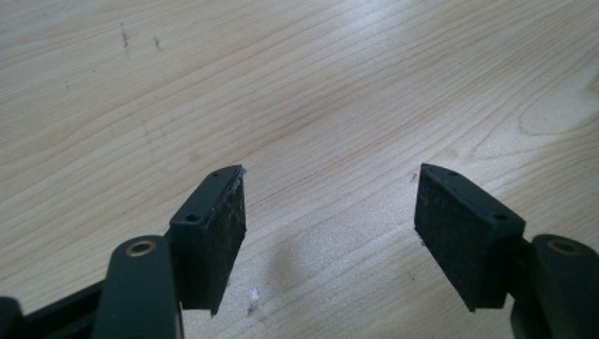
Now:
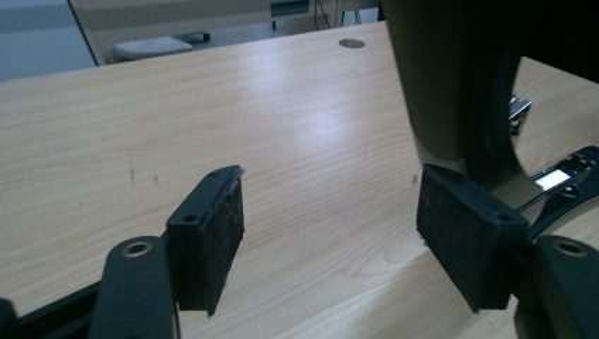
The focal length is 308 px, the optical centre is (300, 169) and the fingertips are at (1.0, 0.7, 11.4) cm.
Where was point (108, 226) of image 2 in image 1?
[104, 111]
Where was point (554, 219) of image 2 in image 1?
out of view
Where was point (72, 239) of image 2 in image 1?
[63, 131]
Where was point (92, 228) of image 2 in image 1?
[85, 115]
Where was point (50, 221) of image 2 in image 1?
[34, 111]
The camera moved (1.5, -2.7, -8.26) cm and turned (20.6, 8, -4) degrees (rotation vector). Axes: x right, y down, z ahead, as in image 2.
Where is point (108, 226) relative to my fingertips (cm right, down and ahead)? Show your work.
Match in image 1: (104, 111)
Lens distortion: small
Corrected for the turn = (104, 111) rotated by (-20.6, -8, 4) degrees = (41, 206)
Parallax in x = 41 - 108 = -67 px
Pixels from centre = 41 - 300 = -259 px
Depth = (focal length × move right - pixels from centre × move ahead) / parallax = (308 × 1.5 - (-259) × (-8.26)) / (-67) = (462 - 2139.34) / (-67) = -1677.34 / (-67) = 25.0 cm
Right of the camera ≈ -15.7 cm
Down from the camera ≈ 4.7 cm
From the fingertips = (right, down, depth) - fingertips = (-15.7, 4.7, 25.0) - (1.0, 0.7, 11.4) = (-16.7, 4.0, 13.6) cm
If I closed now, would that point be between the fingertips? no
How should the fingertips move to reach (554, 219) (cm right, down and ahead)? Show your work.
Match in image 1: out of view, so can't triangulate
Estimated depth ≈ 25.0 cm
Right of the camera ≈ 20.9 cm
Down from the camera ≈ 4.1 cm
From the fingertips = (right, down, depth) - fingertips = (20.9, 4.1, 25.0) - (1.0, 0.7, 11.4) = (19.9, 3.4, 13.6) cm
If I closed now, would that point be between the fingertips? no
